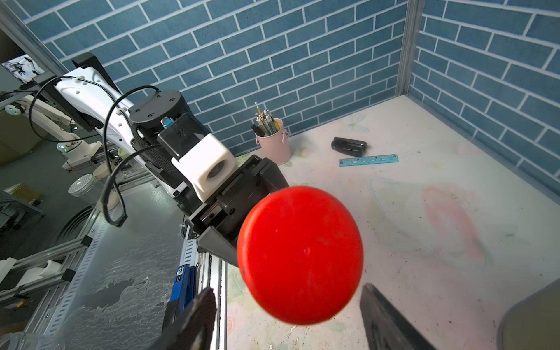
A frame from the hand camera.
Prompt: What forward distance along the gripper's pointing direction separates the fingertips from the red cap seen at x=300, y=249? I need it in metres. Number only.
Response: 0.010

Prompt: To aim at the red cap seen at x=300, y=249, where should the TCP go, across and up or down? I need it in metres.
Response: right by 0.008; up by 0.017

